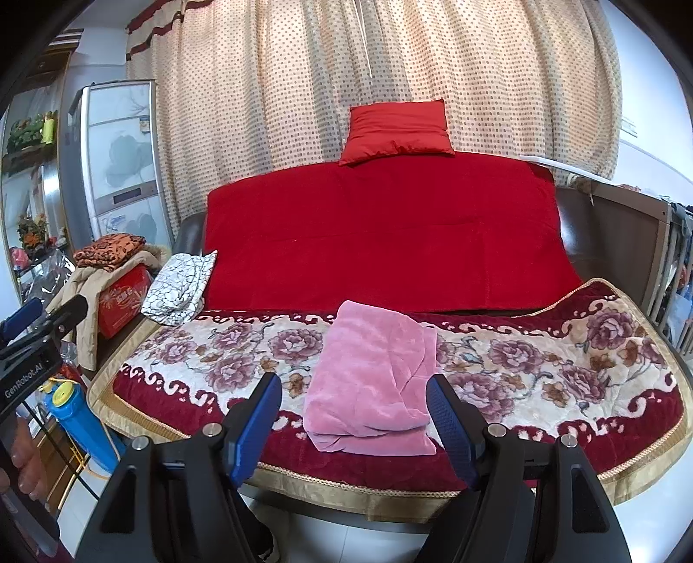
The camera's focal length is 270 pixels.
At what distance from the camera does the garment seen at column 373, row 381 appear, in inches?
14.8
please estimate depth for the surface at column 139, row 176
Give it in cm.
94.3
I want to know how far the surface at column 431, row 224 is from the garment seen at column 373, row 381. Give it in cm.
55.5
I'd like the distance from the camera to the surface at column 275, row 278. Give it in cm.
85.8
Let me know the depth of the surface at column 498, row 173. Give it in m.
0.693
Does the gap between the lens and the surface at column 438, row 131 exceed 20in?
Yes.
